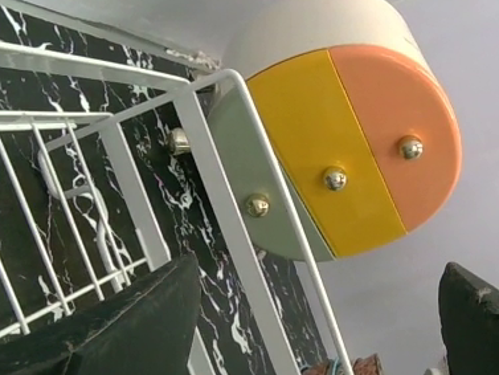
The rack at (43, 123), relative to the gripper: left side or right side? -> Left
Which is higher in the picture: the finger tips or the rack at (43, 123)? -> The rack at (43, 123)
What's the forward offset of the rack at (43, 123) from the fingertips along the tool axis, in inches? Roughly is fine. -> 5 inches
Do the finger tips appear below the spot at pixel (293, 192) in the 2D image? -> Yes
